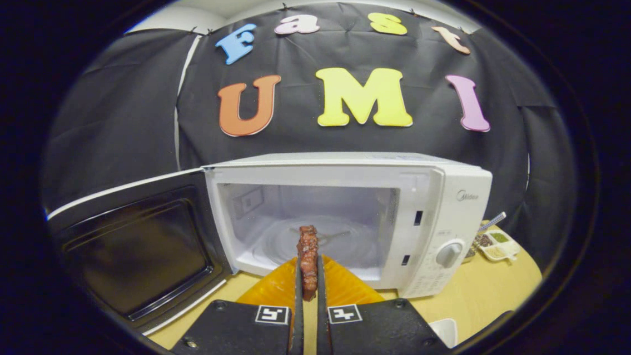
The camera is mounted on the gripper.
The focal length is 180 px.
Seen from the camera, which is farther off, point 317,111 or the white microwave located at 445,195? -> point 317,111
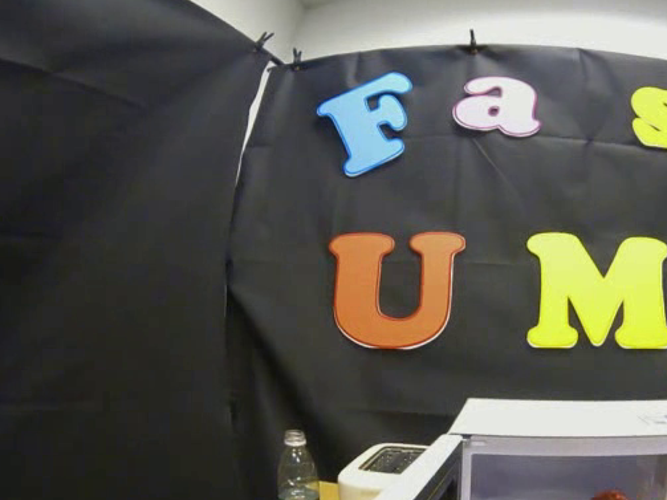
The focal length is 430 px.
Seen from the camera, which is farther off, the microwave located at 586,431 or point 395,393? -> point 395,393
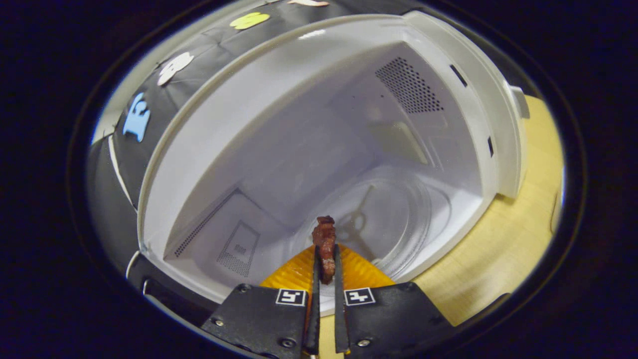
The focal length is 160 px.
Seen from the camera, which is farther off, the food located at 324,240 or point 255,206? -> point 255,206
